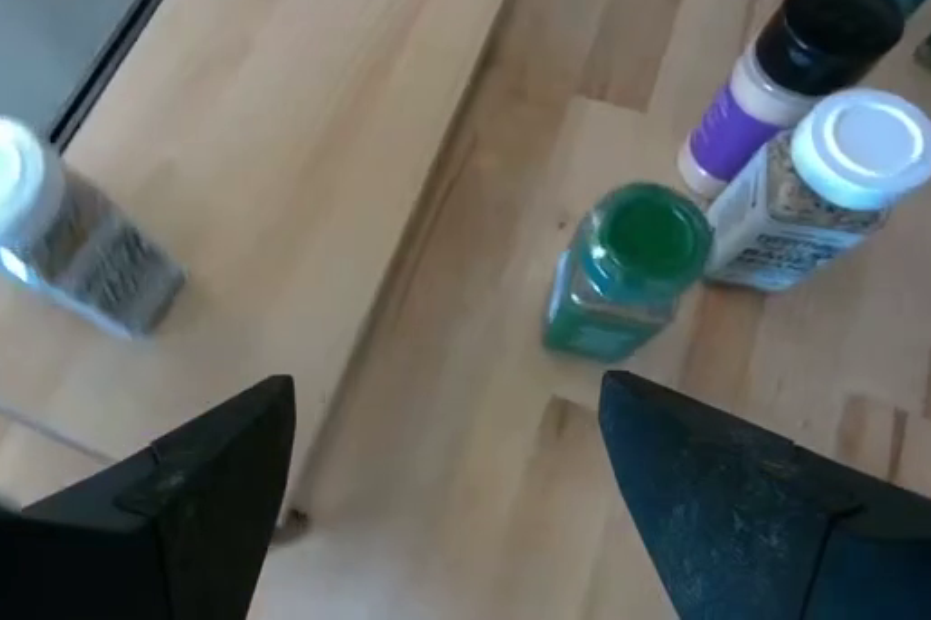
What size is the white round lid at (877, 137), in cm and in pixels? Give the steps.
Physical span ~ 4.1 cm
Edges: (821, 194), (911, 104)
Span in the image = sqrt((911 - 821)**2 + (194 - 104)**2) = 127 px
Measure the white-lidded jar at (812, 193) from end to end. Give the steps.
Physical span ~ 10.6 cm
Edges: (708, 275), (919, 111)
Span in the image = sqrt((919 - 708)**2 + (275 - 111)**2) = 267 px
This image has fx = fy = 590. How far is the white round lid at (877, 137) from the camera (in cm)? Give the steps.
Distance = focal length * physical span / span in the image = 590 * 4.1 / 127 = 19.0 cm
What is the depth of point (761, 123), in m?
0.264
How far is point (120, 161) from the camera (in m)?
0.317
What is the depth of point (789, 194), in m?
0.215
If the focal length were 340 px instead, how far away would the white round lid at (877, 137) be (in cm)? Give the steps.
Distance = focal length * physical span / span in the image = 340 * 4.1 / 127 = 11.0 cm
